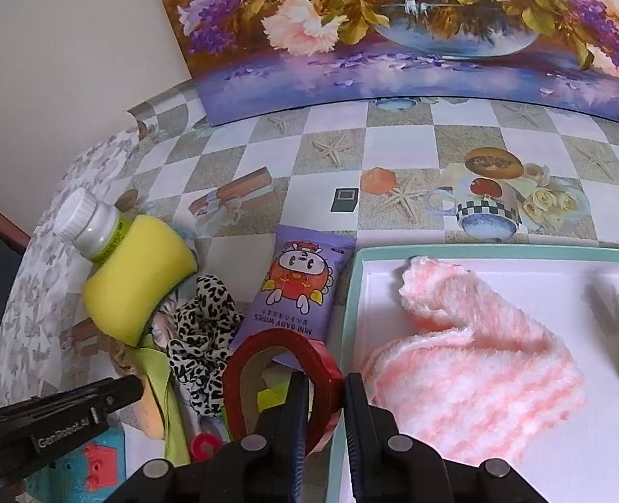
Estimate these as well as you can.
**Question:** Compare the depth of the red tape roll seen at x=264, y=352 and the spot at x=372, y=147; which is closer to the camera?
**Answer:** The red tape roll seen at x=264, y=352

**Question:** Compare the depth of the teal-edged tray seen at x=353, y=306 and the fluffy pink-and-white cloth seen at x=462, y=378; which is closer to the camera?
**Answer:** The fluffy pink-and-white cloth

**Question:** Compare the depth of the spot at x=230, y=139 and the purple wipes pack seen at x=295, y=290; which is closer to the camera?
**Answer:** The purple wipes pack seen at x=295, y=290

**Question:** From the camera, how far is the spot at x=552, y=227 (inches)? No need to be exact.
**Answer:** 8 inches

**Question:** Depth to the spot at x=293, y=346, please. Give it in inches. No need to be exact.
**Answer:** 5 inches

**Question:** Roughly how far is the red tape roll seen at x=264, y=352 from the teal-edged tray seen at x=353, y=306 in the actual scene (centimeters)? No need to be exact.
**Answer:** 8 centimeters

